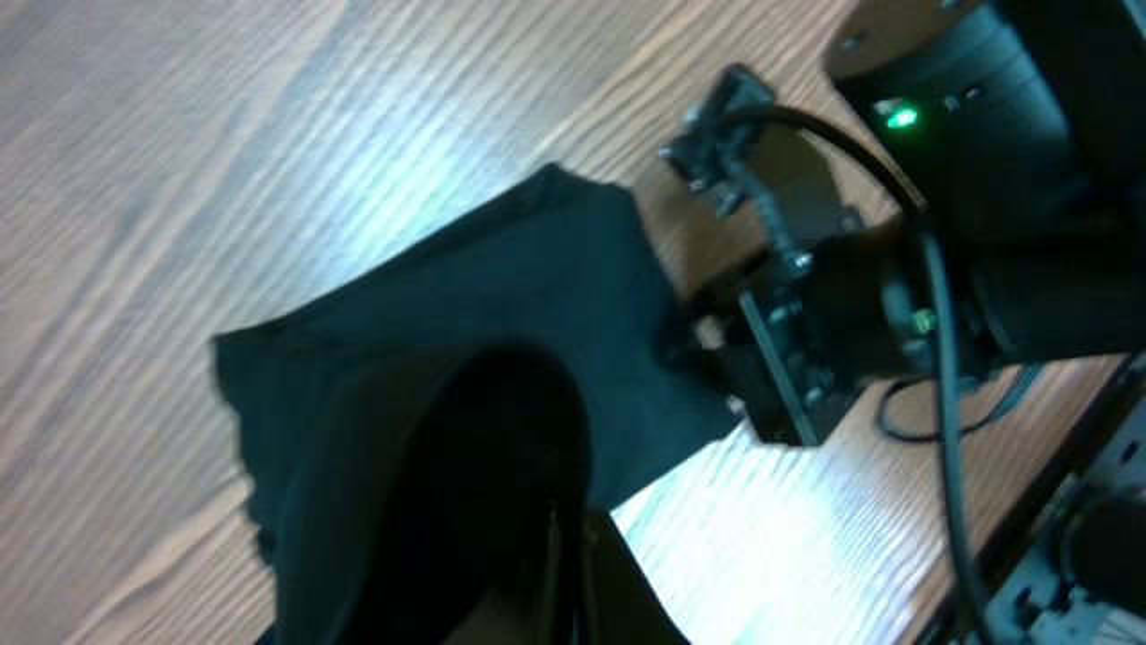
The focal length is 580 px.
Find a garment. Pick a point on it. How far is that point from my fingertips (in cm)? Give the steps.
Where the fingertips would meet: pixel (568, 530), depth: about 9.5 cm
Garment: pixel (523, 301), depth: about 30.3 cm
Ahead = object depth - fingertip depth = 30.3 - 9.5 = 20.8 cm
Right of the fingertips: about -2.5 cm
Down from the fingertips: about -4.5 cm
Total distance = sqrt(ahead^2 + right^2 + down^2) = sqrt(20.8^2 + (-2.5)^2 + (-4.5)^2) = 21.4 cm
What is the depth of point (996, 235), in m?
0.16
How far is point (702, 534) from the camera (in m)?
0.33
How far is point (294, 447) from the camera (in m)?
0.28
